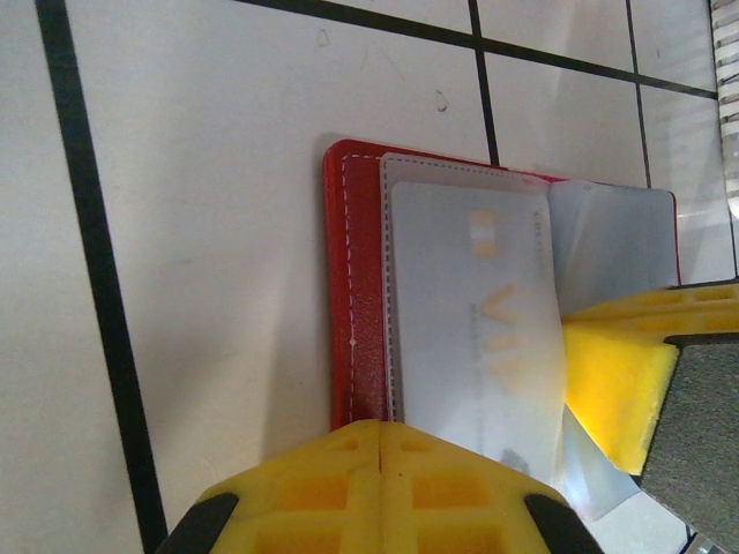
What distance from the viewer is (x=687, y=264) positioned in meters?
0.21

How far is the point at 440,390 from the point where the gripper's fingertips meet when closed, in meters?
0.02

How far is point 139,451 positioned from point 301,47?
0.08 metres

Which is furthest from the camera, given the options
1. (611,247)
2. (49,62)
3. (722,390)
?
(611,247)

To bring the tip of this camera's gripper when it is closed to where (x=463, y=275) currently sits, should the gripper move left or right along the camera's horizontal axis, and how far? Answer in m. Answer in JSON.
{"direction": "right", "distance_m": 0.021}

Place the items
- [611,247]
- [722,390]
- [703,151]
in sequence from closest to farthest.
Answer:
[722,390] → [611,247] → [703,151]

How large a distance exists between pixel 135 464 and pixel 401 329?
2.09 inches

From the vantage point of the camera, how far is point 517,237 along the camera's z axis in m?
0.12

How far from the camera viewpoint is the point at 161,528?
7.4 cm

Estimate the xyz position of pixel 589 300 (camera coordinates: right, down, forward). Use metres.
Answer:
(0.067, 0.006, 0.138)

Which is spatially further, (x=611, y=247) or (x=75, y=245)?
(x=611, y=247)

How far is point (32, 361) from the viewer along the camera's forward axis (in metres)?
0.06

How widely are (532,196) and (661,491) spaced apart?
7.6 cm

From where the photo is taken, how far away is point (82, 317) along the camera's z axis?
0.07 metres

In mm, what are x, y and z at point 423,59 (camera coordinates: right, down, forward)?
(14, -54, 112)

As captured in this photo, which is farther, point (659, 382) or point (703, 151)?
point (703, 151)

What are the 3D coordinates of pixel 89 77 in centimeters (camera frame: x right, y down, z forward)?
(-4.3, -3.1, 7.0)

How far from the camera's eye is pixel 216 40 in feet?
0.27

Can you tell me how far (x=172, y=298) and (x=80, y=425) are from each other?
0.075ft

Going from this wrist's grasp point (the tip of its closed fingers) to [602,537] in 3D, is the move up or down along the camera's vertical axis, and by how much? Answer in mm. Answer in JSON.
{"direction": "down", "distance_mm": 55}

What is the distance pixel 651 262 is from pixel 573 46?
8.0 cm

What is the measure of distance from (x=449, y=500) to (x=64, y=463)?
2.29 inches

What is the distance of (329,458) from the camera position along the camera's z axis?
0.244ft

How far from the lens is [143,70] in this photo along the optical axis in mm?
74

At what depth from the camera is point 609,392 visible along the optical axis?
0.355 feet

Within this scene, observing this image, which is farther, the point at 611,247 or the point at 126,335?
the point at 611,247

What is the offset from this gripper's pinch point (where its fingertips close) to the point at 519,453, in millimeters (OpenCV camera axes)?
(37, 9, 20)
